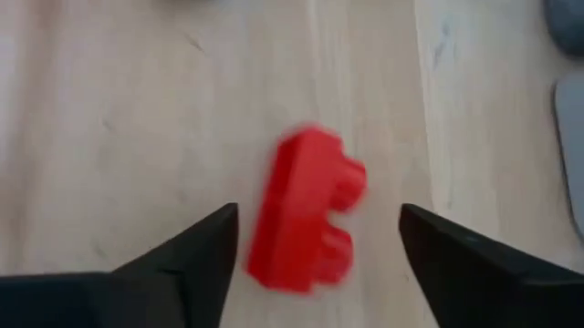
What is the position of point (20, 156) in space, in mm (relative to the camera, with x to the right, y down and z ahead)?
(-101, -4, 108)

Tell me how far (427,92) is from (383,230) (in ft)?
0.280

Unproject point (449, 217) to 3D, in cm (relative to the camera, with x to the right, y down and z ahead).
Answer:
(8.4, 2.8, 15.9)

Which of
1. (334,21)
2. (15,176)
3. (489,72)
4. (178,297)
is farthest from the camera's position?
(489,72)

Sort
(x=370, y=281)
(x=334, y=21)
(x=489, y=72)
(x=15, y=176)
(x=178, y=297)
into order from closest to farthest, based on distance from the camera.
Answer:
(x=178, y=297)
(x=15, y=176)
(x=370, y=281)
(x=334, y=21)
(x=489, y=72)

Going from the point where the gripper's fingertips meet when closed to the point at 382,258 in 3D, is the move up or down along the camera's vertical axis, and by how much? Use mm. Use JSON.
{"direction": "down", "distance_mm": 26}

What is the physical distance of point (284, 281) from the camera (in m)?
0.102

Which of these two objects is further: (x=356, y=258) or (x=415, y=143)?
(x=415, y=143)

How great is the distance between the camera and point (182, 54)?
0.133 m

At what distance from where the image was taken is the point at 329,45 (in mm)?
157

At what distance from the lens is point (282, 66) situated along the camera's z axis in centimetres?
14.7

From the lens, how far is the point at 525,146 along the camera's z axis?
187 mm

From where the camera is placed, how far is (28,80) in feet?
0.373

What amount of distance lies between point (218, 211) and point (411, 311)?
109mm

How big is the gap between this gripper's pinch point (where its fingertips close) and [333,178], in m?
0.016

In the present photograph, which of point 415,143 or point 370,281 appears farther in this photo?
point 415,143

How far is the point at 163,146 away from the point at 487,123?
0.184m

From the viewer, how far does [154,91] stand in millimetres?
127

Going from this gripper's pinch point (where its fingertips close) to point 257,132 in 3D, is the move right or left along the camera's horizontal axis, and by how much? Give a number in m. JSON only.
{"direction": "left", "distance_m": 0.027}

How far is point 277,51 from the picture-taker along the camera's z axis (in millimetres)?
148

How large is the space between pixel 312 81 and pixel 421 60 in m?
0.073

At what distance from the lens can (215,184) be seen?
0.127 m

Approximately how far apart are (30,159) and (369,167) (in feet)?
0.467

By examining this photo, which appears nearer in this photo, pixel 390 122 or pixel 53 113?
pixel 53 113

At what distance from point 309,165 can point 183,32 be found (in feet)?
0.284

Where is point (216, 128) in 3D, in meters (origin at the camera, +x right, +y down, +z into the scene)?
(-0.034, -0.017, 0.132)

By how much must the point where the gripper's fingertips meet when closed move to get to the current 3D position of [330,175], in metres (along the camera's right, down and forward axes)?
(0.004, -0.015, 0.006)
